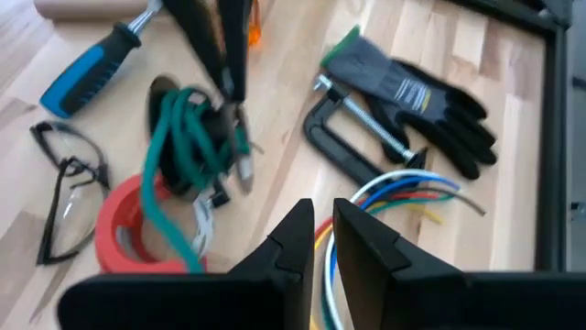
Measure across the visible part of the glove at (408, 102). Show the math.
True size ≈ 24.4 cm
Opposite edges: (328, 54), (495, 155)
Size in pixels = √((495 - 328)² + (155 - 54)²) = 195 px
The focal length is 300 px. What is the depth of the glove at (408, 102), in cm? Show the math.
Distance = focal length × true size / size in pixels = 300 × 24.4 / 195 = 37.5 cm
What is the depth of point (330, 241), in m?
0.307
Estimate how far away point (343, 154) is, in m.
0.345
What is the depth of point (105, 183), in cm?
30.4
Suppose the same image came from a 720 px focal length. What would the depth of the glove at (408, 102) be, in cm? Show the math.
Distance = focal length × true size / size in pixels = 720 × 24.4 / 195 = 90.1 cm
